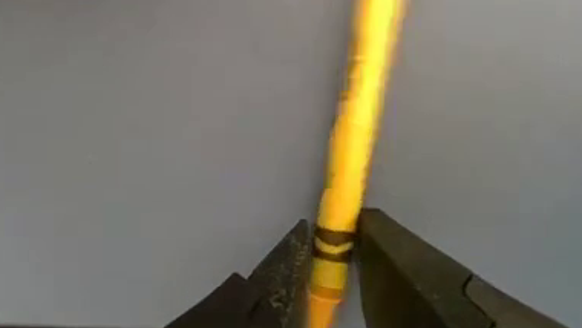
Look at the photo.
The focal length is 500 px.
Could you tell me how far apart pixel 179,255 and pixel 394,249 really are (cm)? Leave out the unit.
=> 4.8
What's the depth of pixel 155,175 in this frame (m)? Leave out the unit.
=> 0.110
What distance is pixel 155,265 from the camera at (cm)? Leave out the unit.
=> 10.9
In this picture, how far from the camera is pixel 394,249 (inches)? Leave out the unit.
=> 3.4
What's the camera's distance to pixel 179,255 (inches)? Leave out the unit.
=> 4.3
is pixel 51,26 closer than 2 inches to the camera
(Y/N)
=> N
